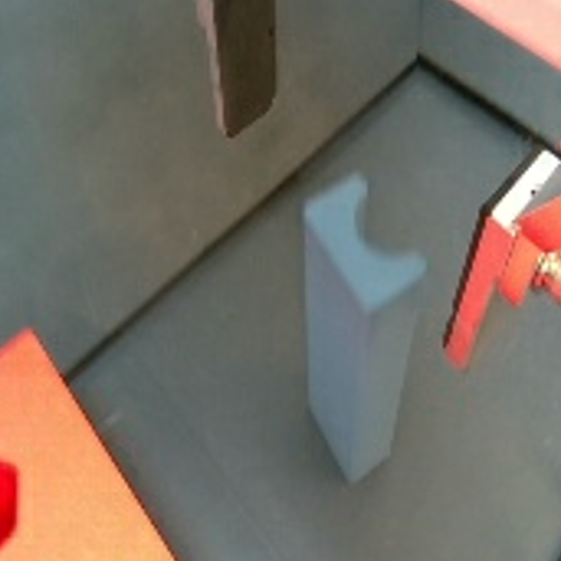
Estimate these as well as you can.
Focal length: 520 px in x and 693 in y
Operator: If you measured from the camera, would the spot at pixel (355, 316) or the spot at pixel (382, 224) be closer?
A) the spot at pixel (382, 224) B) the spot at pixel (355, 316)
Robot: B
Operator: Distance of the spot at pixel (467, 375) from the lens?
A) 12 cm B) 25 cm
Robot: B
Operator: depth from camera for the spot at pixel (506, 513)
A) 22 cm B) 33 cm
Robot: A
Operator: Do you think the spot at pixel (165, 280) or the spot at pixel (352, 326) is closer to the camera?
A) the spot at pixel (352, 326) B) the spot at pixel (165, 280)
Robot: A
